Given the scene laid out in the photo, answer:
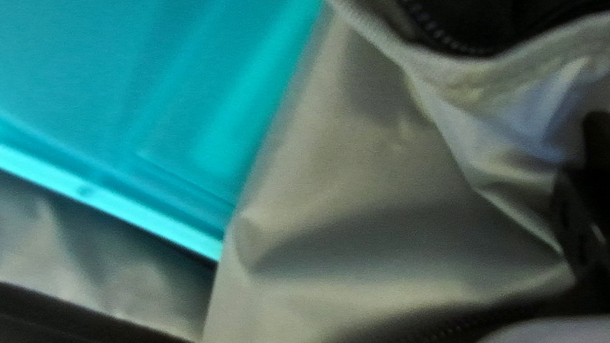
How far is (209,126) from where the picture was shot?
18.9 centimetres

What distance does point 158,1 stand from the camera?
0.17 metres

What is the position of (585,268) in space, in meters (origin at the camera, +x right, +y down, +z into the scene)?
(0.053, 0.018, 0.129)

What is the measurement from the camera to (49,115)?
172 millimetres

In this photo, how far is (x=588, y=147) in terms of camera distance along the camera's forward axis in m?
0.15

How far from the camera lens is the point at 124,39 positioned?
17.4 cm

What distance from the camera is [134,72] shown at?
17.7 cm

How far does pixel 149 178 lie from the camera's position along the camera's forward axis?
187 millimetres

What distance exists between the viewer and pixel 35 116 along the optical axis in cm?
17.0

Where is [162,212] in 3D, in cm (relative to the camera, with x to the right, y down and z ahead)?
(-3.8, 1.1, 19.1)

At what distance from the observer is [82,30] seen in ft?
0.56
